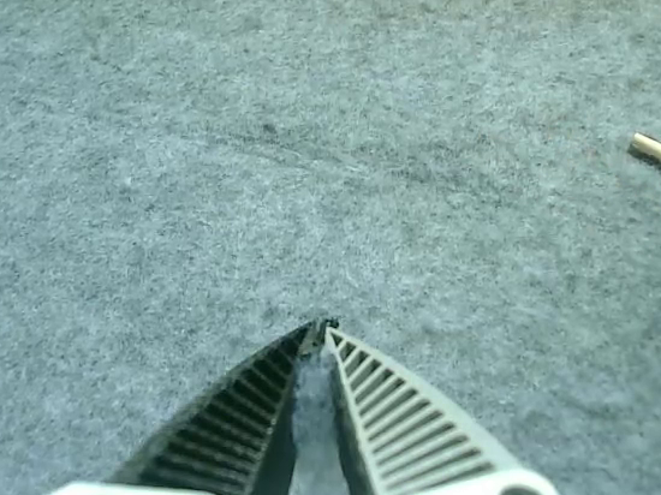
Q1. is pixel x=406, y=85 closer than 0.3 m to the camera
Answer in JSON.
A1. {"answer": true}

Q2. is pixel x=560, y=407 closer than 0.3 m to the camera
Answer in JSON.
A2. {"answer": true}

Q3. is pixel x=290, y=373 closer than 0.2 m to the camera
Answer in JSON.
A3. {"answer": true}

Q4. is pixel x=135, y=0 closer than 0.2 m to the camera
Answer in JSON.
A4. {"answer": false}

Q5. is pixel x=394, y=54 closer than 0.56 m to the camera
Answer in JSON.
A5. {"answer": true}

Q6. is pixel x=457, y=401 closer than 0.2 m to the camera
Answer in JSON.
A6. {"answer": true}

